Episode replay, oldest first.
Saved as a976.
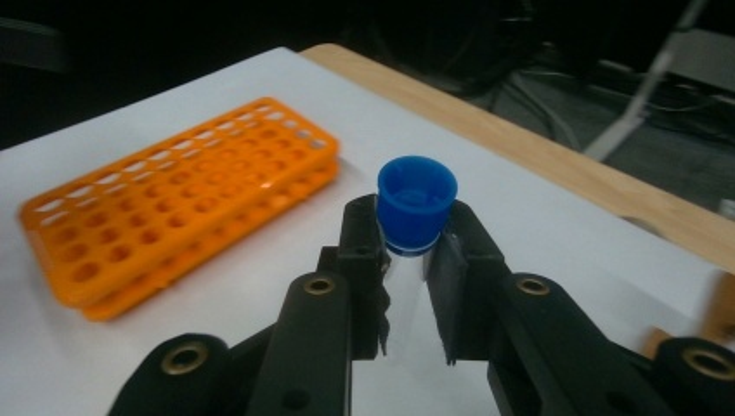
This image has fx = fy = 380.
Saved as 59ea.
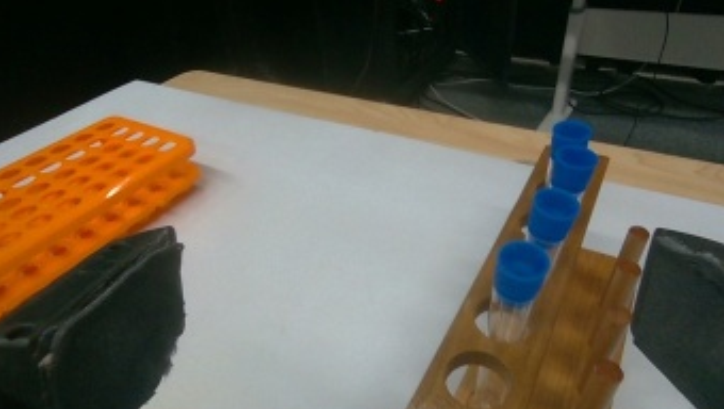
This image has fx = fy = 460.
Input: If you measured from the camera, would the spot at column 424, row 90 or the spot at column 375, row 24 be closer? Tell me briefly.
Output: the spot at column 375, row 24
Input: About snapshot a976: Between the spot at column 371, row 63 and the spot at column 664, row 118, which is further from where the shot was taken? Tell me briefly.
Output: The spot at column 664, row 118 is further away.
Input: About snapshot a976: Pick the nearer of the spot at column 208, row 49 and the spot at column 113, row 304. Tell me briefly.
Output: The spot at column 113, row 304 is nearer the lens.
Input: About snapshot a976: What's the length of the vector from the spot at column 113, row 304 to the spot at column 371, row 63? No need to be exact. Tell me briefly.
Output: approx 50 cm
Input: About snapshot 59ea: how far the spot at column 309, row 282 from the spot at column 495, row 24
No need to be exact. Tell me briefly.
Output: ~164 cm
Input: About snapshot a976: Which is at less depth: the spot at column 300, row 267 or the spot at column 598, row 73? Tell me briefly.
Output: It looks like the spot at column 300, row 267 is nearer.
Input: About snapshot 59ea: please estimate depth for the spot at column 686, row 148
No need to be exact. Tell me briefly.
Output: The spot at column 686, row 148 sits about 151 cm away.
